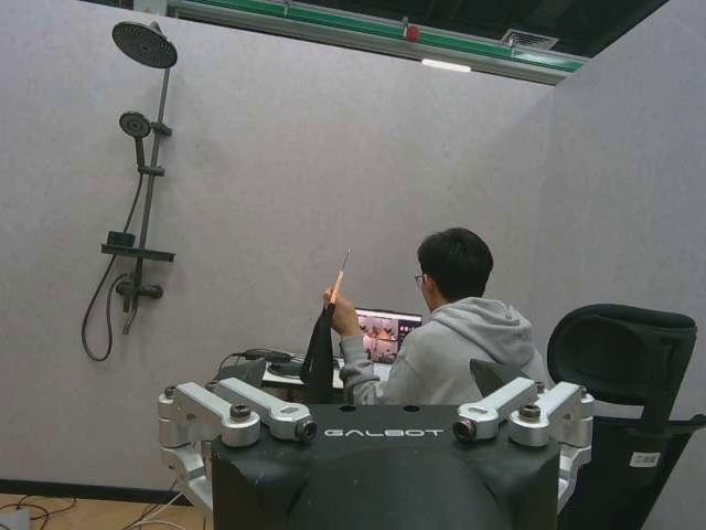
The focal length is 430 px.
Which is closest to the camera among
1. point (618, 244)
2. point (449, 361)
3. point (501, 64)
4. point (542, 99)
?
point (449, 361)

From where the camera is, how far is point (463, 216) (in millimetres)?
2067

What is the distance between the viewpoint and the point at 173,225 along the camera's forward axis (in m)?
1.931

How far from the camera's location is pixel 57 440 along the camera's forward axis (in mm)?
1877

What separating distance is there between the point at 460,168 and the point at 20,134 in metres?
1.977

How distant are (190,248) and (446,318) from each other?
1.318m

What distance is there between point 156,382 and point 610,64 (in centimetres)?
233.1

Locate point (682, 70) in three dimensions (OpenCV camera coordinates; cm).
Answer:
(106.2, -63.1, 137.1)

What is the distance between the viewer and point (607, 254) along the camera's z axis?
1.601 metres

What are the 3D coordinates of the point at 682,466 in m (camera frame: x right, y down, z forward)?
(0.917, 0.546, 1.184)

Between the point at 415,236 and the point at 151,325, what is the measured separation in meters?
1.259

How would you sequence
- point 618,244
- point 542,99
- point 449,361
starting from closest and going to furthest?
point 449,361 → point 618,244 → point 542,99

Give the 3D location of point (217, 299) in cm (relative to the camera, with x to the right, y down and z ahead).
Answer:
(-58.8, 14.3, 194.9)

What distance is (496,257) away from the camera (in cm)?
207.4

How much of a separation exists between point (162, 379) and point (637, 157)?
2.080 meters

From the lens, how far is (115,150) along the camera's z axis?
190.6 centimetres

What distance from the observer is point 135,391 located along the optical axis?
1911 millimetres

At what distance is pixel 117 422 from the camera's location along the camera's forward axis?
6.242 feet

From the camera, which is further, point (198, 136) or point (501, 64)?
point (501, 64)

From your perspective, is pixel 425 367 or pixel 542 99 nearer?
pixel 425 367

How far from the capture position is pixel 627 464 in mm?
686

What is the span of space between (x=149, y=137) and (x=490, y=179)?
158.3 centimetres
